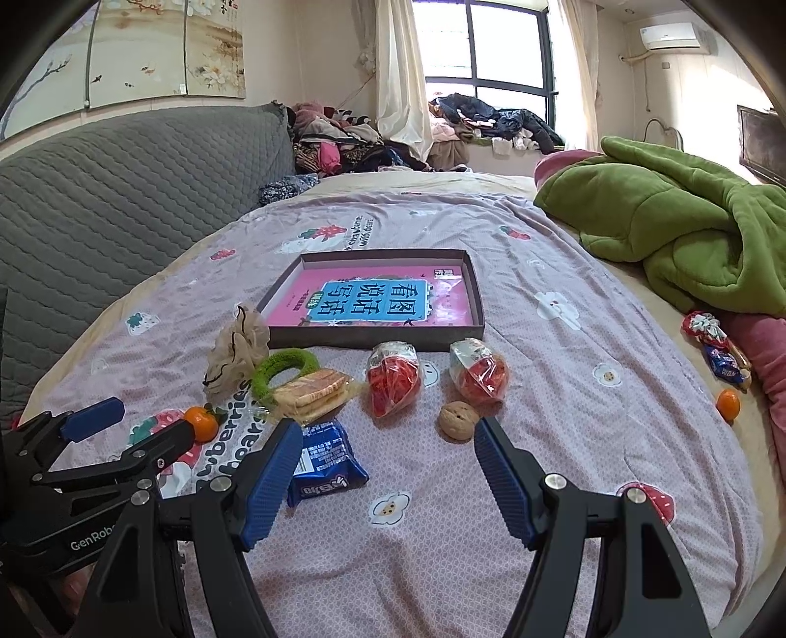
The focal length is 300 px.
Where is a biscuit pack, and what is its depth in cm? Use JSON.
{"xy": [315, 390], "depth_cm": 25.9}
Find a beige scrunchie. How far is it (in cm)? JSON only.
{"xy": [238, 351], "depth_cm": 30.6}
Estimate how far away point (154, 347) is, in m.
0.373
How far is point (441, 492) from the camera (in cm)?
20.4
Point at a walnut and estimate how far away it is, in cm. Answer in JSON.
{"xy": [458, 417], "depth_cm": 24.6}
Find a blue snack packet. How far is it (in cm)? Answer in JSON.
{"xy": [327, 464], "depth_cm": 20.3}
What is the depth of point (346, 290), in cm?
45.6
